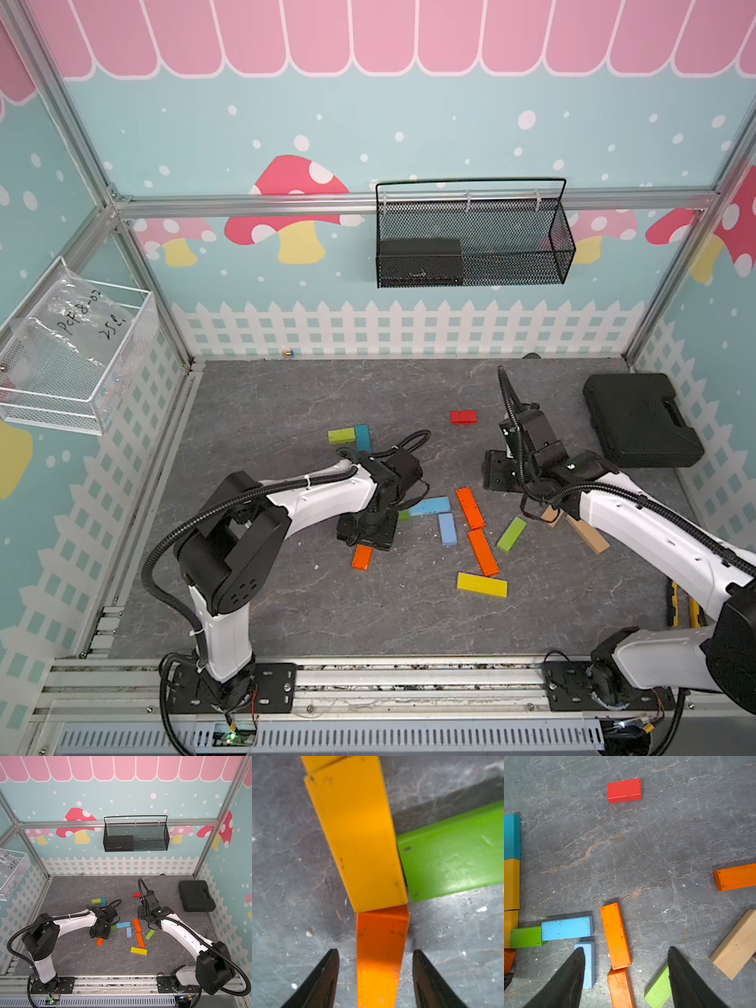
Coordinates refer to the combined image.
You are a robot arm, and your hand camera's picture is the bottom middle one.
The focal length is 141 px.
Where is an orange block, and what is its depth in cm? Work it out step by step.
Location: (380, 952)
Opposite edges: (356, 956), (402, 956)
Span in pixels = 402 - 356 = 46 px
Physical span: about 2.7 cm
Depth = focal length * physical span / span in pixels = 141 * 2.7 / 46 = 8.3 cm
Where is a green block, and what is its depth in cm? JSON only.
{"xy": [487, 843], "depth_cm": 5.5}
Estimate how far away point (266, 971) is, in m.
0.13
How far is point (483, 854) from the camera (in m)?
0.06
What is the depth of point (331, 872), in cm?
8.3
